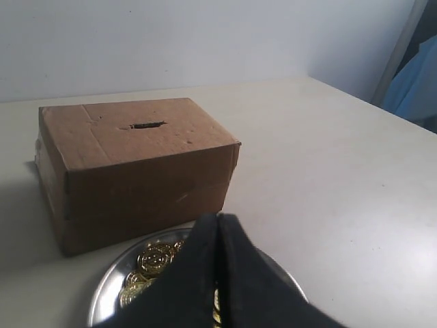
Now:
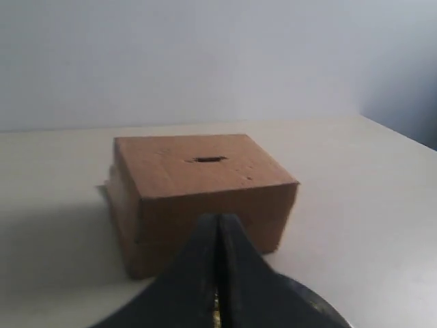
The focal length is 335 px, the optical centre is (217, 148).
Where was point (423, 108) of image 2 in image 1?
[366, 67]
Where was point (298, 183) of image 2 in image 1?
[239, 144]
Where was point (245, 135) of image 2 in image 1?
[187, 99]
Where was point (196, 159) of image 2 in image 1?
[133, 126]
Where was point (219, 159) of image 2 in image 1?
[158, 124]
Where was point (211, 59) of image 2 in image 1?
[150, 19]
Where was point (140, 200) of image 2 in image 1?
[66, 173]
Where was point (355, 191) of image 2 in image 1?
[301, 150]
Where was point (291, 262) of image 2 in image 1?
hidden
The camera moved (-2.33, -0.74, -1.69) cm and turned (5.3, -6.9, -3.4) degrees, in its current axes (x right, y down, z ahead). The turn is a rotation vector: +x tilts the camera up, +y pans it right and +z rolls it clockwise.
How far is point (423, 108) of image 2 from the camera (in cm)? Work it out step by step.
Same point in image 1: (366, 67)
Lens distortion: small
Without the rotation = (366, 67) rotated by (-5.3, 6.9, 3.4) degrees = (418, 106)
Parallax in x = 418 - 423 = -5 px, too small to triangulate
Depth ≈ 119.4 cm
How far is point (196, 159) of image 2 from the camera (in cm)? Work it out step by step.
Same point in image 1: (133, 126)
Lens distortion: small
Without the rotation = (133, 126) rotated by (-5.3, 6.9, 3.4) degrees = (175, 154)
Parallax in x = 175 - 196 = -21 px
Pixels from centre = 175 - 217 = -42 px
Depth = (focal length × move right - pixels from centre × move ahead) / parallax = (335 × (-2.33) - (-42) × (-1.69)) / (-21) = (-780.55 - 70.98) / (-21) = -851.53 / (-21) = 40.5 cm
